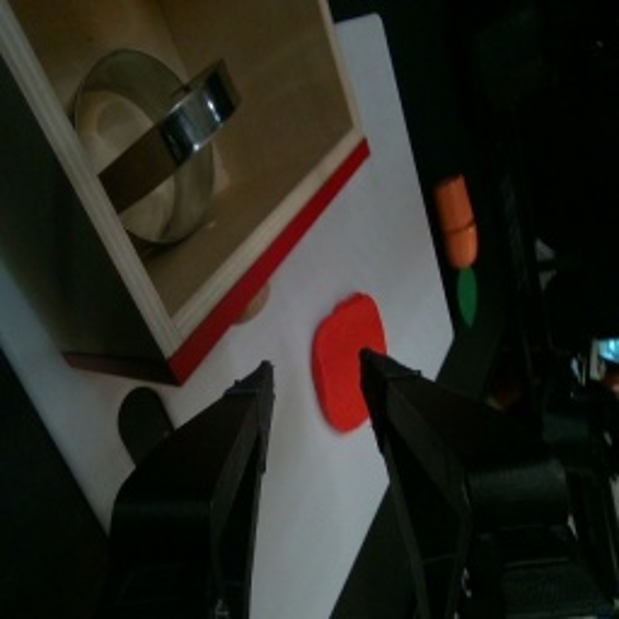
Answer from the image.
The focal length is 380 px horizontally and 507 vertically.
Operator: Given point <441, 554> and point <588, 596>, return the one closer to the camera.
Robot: point <588, 596>
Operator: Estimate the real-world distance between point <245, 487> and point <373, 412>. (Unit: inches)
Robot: 1.9 inches
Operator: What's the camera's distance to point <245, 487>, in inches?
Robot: 4.4 inches
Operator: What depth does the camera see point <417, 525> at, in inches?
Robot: 4.1 inches
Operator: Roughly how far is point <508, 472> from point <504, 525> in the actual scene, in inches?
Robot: 0.3 inches
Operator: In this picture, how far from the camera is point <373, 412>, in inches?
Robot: 5.2 inches
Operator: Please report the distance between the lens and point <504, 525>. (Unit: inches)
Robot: 2.8 inches
